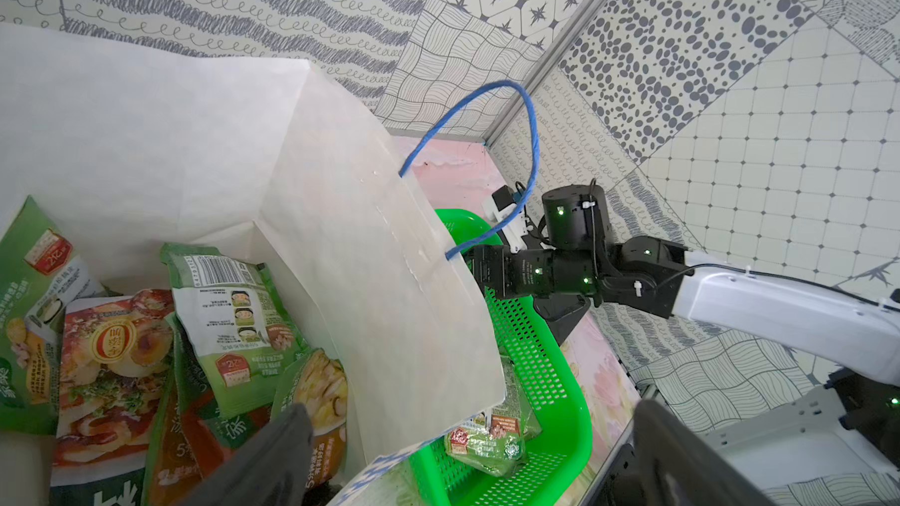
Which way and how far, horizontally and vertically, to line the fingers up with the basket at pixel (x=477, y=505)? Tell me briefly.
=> 0.5cm right and 34.9cm down in the tool frame.
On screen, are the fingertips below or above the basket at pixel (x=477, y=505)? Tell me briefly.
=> The fingertips appear above the basket at pixel (x=477, y=505) in the camera image.
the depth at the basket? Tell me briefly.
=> Around 38.5cm.
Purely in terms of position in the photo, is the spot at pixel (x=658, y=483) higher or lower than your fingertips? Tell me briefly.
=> The spot at pixel (x=658, y=483) is lower in the photo.
